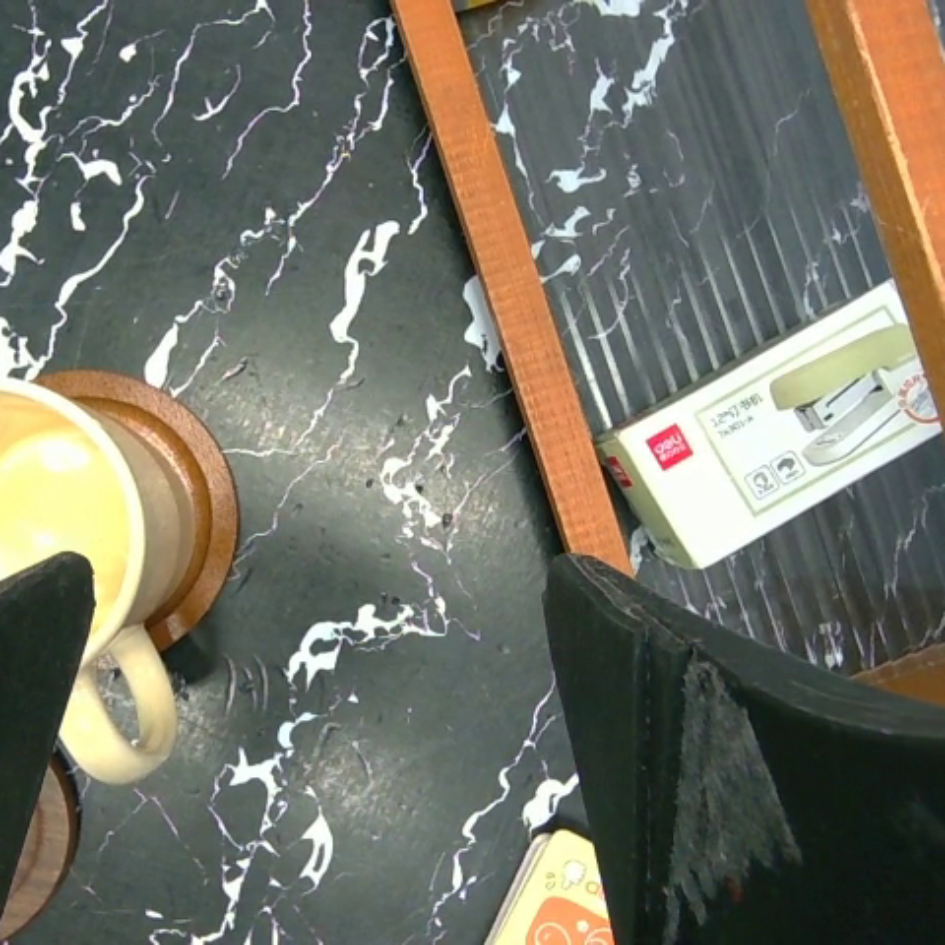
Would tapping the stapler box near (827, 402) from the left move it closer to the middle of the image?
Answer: no
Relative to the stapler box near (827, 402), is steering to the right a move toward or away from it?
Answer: toward
